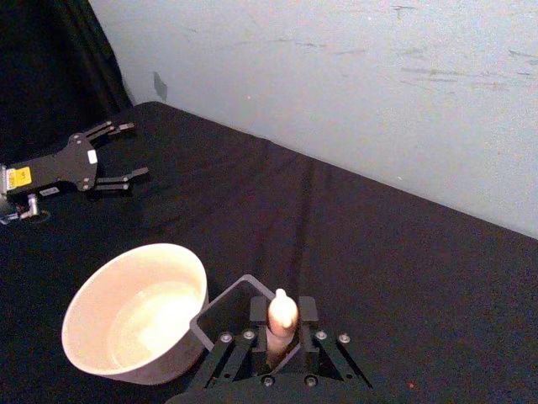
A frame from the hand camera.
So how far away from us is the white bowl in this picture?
338mm
